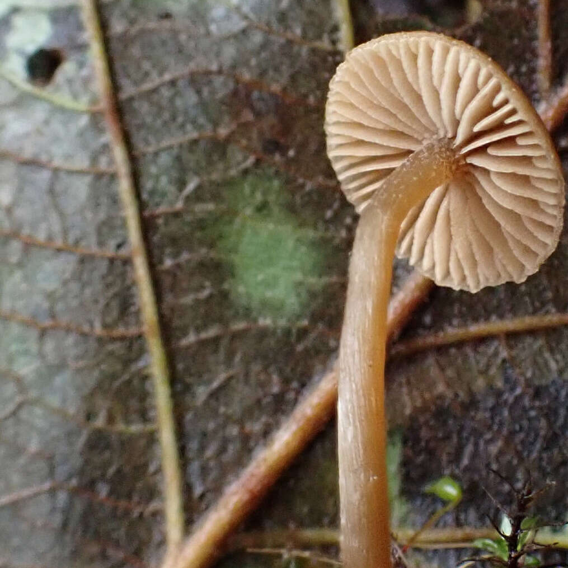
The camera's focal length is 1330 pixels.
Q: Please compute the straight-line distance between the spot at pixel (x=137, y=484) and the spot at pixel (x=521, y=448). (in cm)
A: approx. 1.9 centimeters
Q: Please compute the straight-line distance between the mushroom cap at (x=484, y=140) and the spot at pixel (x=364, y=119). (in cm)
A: approx. 0.7 centimeters
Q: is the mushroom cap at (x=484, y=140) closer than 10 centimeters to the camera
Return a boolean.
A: true
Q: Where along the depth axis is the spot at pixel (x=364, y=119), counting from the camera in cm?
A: approx. 6.4 centimeters
